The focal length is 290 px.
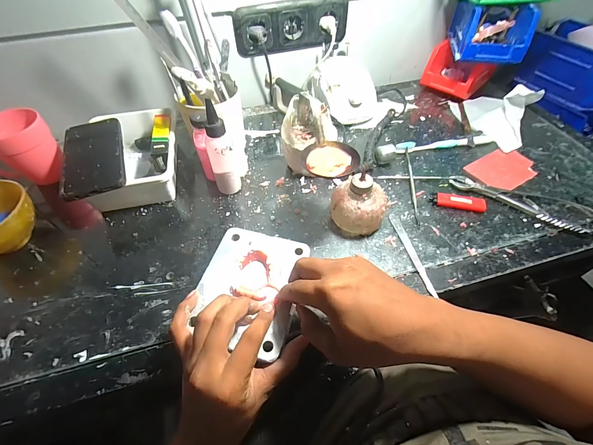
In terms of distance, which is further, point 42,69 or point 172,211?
point 42,69

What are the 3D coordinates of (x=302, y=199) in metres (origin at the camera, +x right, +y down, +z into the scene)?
(0.010, -0.036, 0.453)

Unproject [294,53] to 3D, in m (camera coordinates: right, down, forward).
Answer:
(-0.004, -0.359, 0.617)

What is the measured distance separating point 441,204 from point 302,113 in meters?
0.25

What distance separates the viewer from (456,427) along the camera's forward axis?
25.9 centimetres

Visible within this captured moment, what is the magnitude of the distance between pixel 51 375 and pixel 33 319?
76 mm

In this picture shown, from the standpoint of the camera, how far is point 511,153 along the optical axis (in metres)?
0.50

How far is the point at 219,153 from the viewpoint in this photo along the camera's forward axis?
1.298 ft

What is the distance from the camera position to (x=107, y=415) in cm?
71.9

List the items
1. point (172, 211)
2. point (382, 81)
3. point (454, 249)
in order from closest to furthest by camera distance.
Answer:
point (454, 249), point (172, 211), point (382, 81)

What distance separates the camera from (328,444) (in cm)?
28.7

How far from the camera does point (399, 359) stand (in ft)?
0.78

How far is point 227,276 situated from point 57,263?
246 mm

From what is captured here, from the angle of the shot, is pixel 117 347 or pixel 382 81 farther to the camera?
pixel 382 81

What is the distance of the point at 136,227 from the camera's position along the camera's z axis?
1.389 ft

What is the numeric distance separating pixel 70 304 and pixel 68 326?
1.07 inches

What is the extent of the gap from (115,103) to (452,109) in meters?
0.67

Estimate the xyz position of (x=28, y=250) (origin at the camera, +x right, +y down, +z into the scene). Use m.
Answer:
(-0.367, 0.038, 0.399)

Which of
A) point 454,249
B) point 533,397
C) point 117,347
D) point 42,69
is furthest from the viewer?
point 42,69

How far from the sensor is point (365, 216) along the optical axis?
0.38 m

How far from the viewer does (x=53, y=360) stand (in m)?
0.31

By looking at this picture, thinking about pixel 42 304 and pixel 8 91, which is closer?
pixel 42 304

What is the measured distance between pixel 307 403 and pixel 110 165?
393mm
